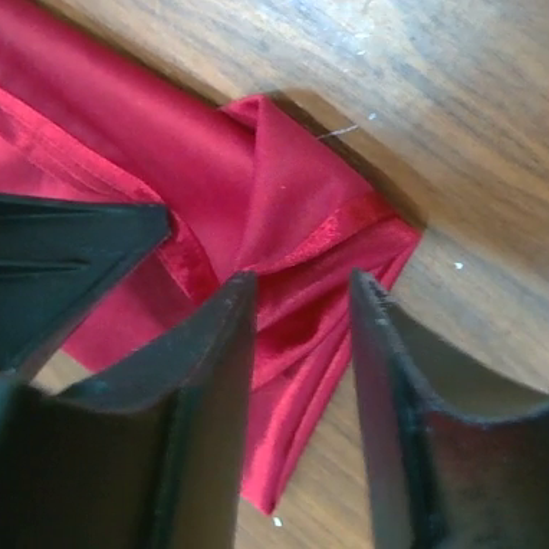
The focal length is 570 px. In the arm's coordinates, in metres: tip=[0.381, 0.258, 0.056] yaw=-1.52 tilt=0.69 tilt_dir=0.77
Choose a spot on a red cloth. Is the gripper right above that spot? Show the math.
Red cloth: at (46, 114)
Spot straight below the gripper: (337, 249)
Gap right in the picture: about -0.141 m
Gap up in the picture: about 0.023 m
Picture right, in the arm's axes = (cos(yaw), sin(yaw)) = (cos(-1.52), sin(-1.52)) = (0.051, -0.999)
Picture up, in the arm's axes = (-sin(yaw), cos(yaw)) = (0.999, 0.051)
Move = gap right * picture right + gap up * picture up = -0.141 * (0.051, -0.999) + 0.023 * (0.999, 0.051) = (0.016, 0.142) m
Goal = tip + move = (0.381, 0.258) + (0.016, 0.142) = (0.397, 0.400) m
Distance to move = sqrt(0.016^2 + 0.142^2) = 0.143 m
Lined up (within 0.02 m)? 0.143 >= 0.02, so no
